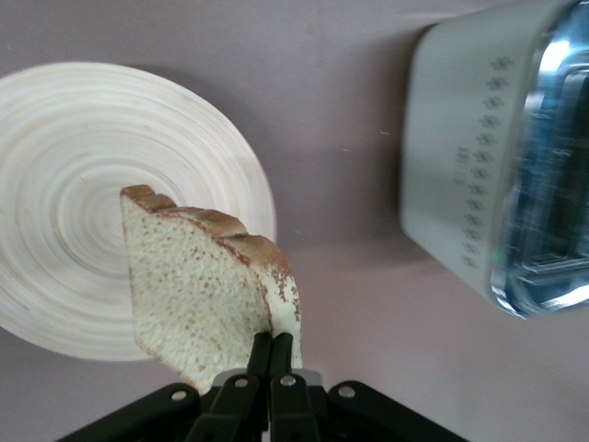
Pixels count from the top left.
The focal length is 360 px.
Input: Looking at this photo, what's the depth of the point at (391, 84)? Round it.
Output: About 38 cm from the camera.
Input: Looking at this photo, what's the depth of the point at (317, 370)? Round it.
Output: About 51 cm from the camera.
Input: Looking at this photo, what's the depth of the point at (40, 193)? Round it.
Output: About 33 cm from the camera.
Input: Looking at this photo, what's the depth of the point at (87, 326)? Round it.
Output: About 39 cm from the camera.
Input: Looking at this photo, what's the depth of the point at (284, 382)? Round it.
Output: About 12 cm from the camera.
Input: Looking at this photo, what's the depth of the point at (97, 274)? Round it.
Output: About 38 cm from the camera.
